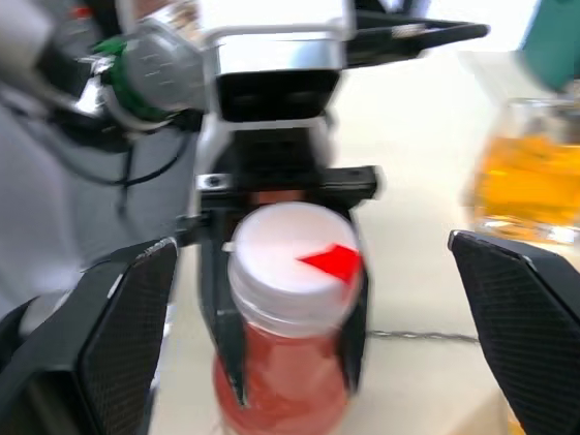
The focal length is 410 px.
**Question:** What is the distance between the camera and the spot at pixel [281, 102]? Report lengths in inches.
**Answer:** 5.5

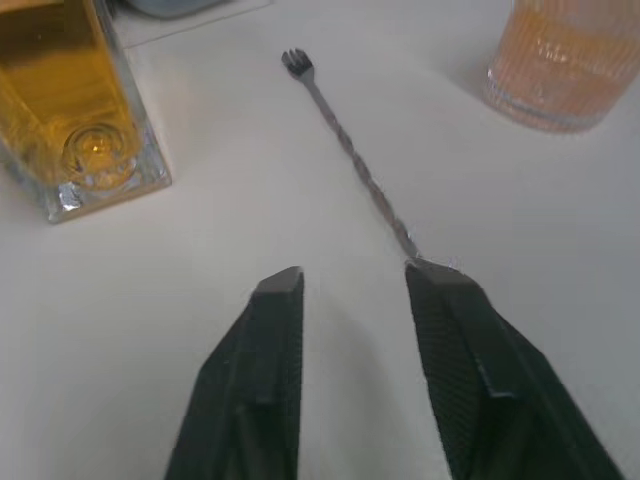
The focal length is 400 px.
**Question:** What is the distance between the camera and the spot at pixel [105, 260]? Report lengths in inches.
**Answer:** 6.0

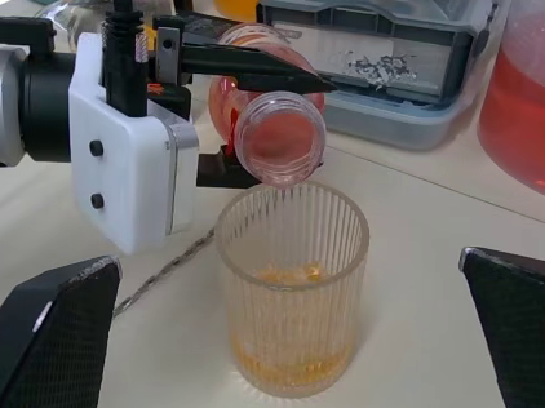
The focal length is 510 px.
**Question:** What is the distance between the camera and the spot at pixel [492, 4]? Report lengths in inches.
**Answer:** 15.8

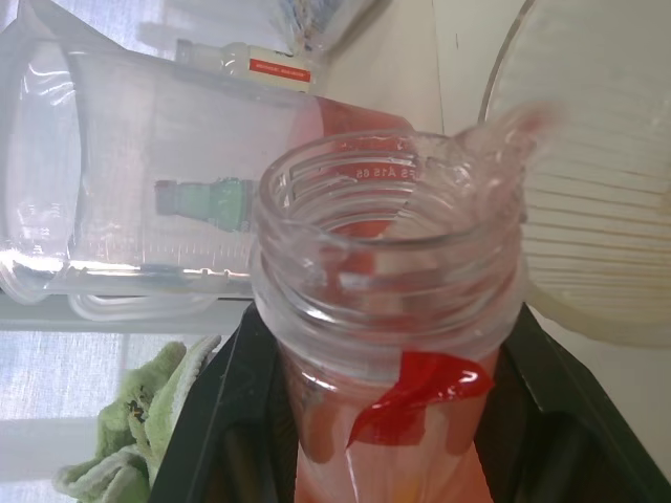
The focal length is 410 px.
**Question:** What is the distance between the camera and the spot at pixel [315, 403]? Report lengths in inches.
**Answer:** 2.4

